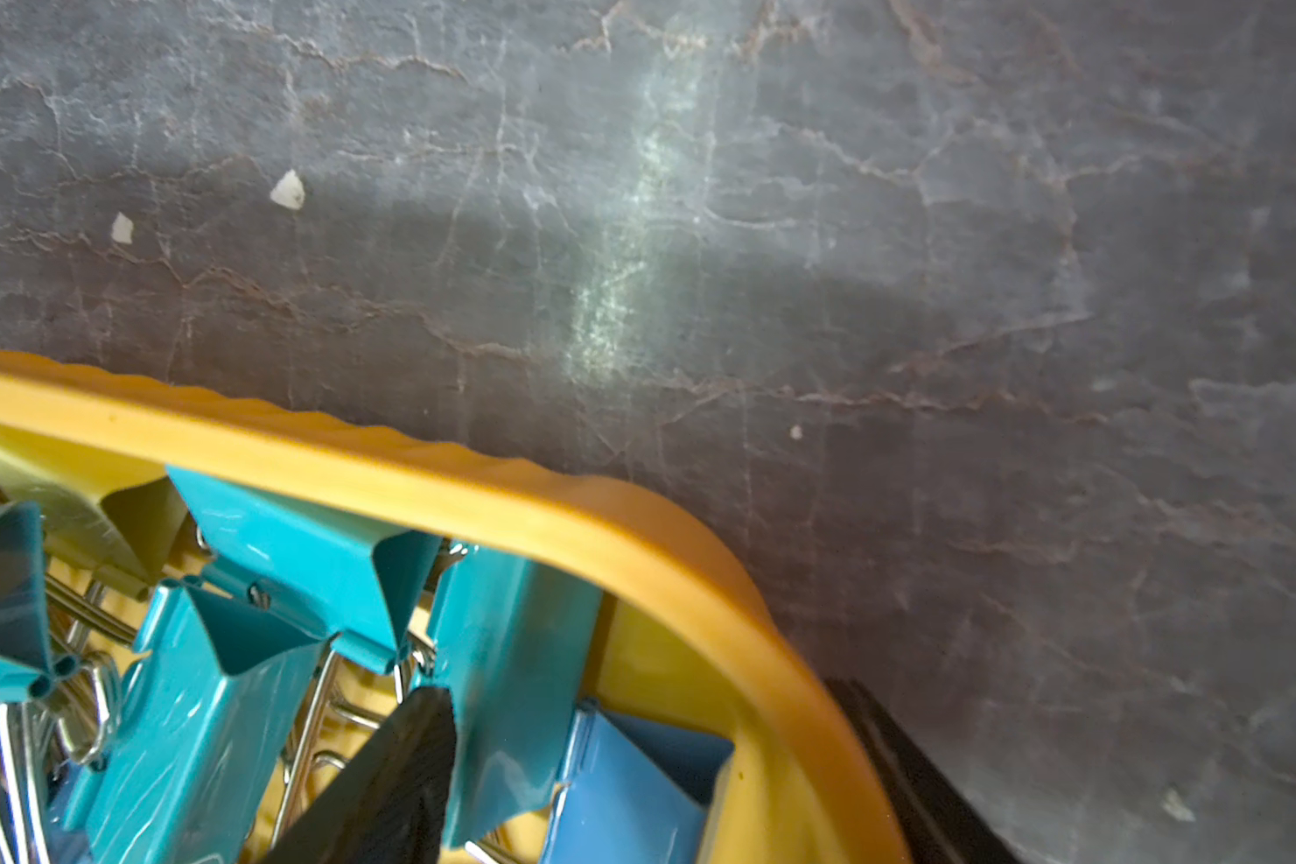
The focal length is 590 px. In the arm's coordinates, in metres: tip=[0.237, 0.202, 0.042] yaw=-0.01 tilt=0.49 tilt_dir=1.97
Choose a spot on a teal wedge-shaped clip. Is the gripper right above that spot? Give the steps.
Teal wedge-shaped clip: at (162, 813)
Spot straight below the gripper: (664, 630)
Error right in the picture ≈ -0.086 m
Error up in the picture ≈ -0.022 m
Picture right, in the arm's axes = (cos(yaw), sin(yaw)) = (cos(-0.01), sin(-0.01)) = (1.000, -0.010)
Picture up, in the arm's axes = (-sin(yaw), cos(yaw)) = (0.010, 1.000)
Move = error right × picture right + error up × picture up = -0.086 × (1.000, -0.010) + (-0.022) × (0.010, 1.000) = (-0.086, -0.021) m
Target = tip + move = (0.237, 0.202) + (-0.086, -0.021) = (0.151, 0.181) m
Distance to move = √((-0.086)² + (-0.021)²) = 0.089 m
Lined up (within 0.02 m)? 0.089 ≥ 0.02, so no
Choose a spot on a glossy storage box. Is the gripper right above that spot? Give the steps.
Glossy storage box: at (757, 699)
Spot straight below the gripper: (664, 630)
Error right in the picture ≈ 0.020 m
Error up in the picture ≈ 0.021 m, ignoring height (the point only appears below the landing spot because of the viewpoint)
Picture right, in the arm's axes = (cos(yaw), sin(yaw)) = (cos(-0.01), sin(-0.01)) = (1.000, -0.010)
Picture up, in the arm's axes = (-sin(yaw), cos(yaw)) = (0.010, 1.000)
Move = error right × picture right + error up × picture up = 0.020 × (1.000, -0.010) + 0.021 × (0.010, 1.000) = (0.020, 0.021) m
Target = tip + move = (0.237, 0.202) + (0.020, 0.021) = (0.257, 0.223) m
Distance to move = √(0.020² + 0.021²) = 0.029 m
Lined up (within 0.02 m)? 0.029 ≥ 0.02, so no
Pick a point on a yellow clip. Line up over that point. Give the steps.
Yellow clip: at (109, 499)
Spot straight below the gripper: (664, 630)
Error right in the picture ≈ -0.113 m
Error up in the picture ≈ 0.028 m
Picture right, in the arm's axes = (cos(yaw), sin(yaw)) = (cos(-0.01), sin(-0.01)) = (1.000, -0.010)
Picture up, in the arm's axes = (-sin(yaw), cos(yaw)) = (0.010, 1.000)
Move = error right × picture right + error up × picture up = -0.113 × (1.000, -0.010) + 0.028 × (0.010, 1.000) = (-0.113, 0.029) m
Target = tip + move = (0.237, 0.202) + (-0.113, 0.029) = (0.124, 0.231) m
Distance to move = √((-0.113)² + 0.029²) = 0.117 m
Lined up already (within 0.02 m)? 0.117 ≥ 0.02, so no
